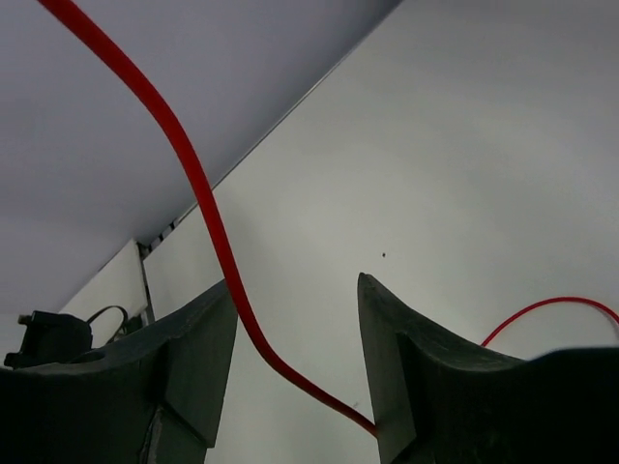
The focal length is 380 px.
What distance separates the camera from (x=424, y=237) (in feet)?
1.19

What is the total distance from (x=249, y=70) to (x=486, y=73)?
37.0 centimetres

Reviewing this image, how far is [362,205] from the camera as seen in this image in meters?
0.43

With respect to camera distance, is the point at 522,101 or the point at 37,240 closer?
the point at 522,101

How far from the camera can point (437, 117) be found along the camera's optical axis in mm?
430

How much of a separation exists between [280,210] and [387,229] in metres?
0.17

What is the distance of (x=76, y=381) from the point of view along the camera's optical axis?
0.05m

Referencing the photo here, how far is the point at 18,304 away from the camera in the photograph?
697 mm

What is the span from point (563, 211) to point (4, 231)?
771 mm

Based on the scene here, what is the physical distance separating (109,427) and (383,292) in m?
0.08

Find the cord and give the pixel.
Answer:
(208, 217)

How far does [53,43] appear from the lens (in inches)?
19.98

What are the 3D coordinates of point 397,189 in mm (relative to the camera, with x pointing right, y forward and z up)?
(93, 409, 48)

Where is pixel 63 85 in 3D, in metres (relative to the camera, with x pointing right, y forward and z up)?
(-0.353, 0.538, 0.213)

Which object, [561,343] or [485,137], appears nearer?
[561,343]

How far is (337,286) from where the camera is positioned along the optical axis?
39.1 cm

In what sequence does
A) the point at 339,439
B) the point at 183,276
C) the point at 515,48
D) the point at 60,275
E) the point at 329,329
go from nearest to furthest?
the point at 339,439, the point at 329,329, the point at 515,48, the point at 183,276, the point at 60,275

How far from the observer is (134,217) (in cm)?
69.2
